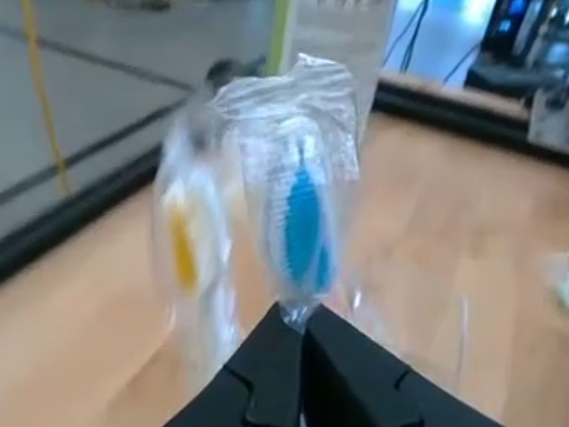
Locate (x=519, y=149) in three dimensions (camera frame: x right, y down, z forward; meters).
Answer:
(0.257, -0.070, 0.613)

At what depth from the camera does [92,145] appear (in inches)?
87.02

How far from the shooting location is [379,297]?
0.377 metres

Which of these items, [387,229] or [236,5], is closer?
[387,229]

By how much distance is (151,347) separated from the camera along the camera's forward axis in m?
0.308

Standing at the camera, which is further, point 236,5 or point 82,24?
point 236,5

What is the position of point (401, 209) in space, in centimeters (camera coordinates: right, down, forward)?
(10.1, -0.3, 48.1)

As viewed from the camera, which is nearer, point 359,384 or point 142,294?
point 359,384

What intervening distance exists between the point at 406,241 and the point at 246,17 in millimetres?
4087

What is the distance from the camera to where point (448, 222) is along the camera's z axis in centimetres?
47.4

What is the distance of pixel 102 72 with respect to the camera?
9.495 feet

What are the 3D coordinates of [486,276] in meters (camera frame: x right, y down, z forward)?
(0.151, 0.047, 0.417)

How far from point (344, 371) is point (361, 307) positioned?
0.976 ft

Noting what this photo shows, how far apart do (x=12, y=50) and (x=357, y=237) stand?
3156 millimetres

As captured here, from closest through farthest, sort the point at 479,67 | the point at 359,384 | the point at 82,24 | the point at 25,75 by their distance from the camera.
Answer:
the point at 359,384, the point at 25,75, the point at 479,67, the point at 82,24

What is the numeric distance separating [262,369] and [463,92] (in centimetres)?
71.4

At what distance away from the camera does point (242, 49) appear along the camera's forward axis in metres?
3.510

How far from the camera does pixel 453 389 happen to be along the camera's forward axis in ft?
1.047

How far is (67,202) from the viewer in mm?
384

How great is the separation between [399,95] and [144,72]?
2542 millimetres

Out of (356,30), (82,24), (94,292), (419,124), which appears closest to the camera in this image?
(94,292)

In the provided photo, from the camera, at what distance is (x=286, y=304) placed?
10.2cm

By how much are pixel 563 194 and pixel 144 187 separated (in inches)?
15.91
